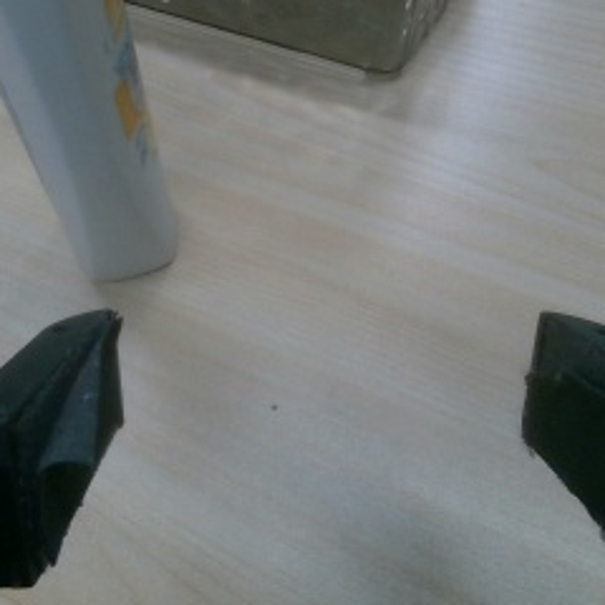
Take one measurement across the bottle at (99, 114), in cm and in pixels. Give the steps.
Physical span ≈ 3.0 cm
Opposite edges: (28, 148), (142, 95)
Span in pixels = √((142 − 28)² + (148 − 95)²) = 126 px
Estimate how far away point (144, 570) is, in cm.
12.9
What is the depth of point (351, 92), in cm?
23.2
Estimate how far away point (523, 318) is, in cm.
16.8
